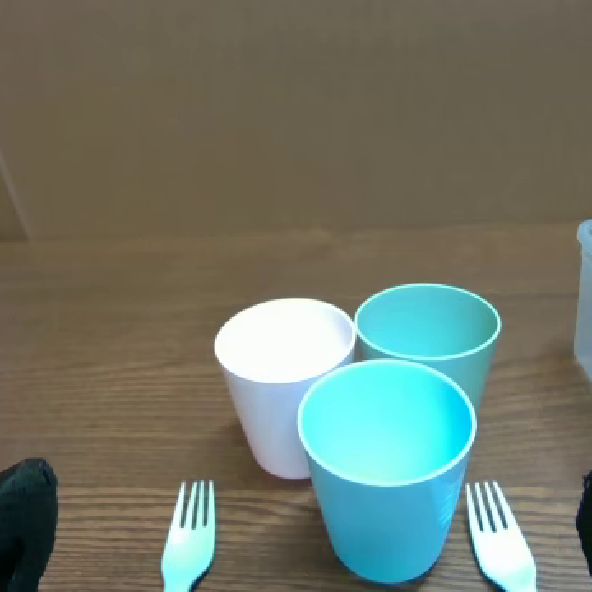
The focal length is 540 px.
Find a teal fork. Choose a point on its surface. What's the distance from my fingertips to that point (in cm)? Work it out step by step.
Where the fingertips would meet: pixel (317, 487), depth ≈ 9.5 cm
Teal fork: pixel (191, 536), depth ≈ 27.4 cm
Forward = object depth − fingertip depth = 27.4 − 9.5 = 17.9 cm
Right of the fingertips ≈ -6.7 cm
Down from the fingertips ≈ 8.9 cm
Total distance = √(forward² + right² + down²) = √(17.9² + (-6.7)² + 8.9²) = 21.1 cm
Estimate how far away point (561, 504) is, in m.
0.281
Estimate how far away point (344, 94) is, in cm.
54.3
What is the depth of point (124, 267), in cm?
57.5
